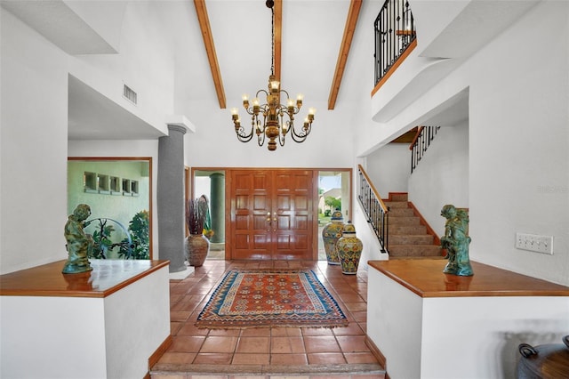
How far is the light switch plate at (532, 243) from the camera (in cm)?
171.0
